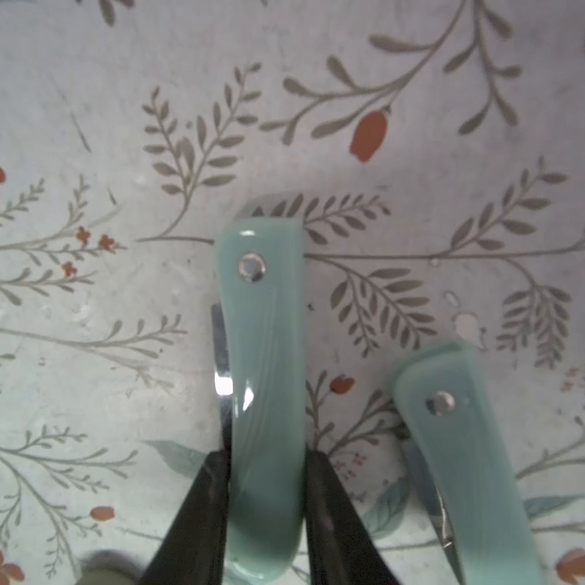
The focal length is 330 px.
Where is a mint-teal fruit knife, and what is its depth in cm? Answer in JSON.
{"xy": [453, 449], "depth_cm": 8.6}
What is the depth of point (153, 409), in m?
0.099
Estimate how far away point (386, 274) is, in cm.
8.6
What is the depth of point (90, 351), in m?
0.097
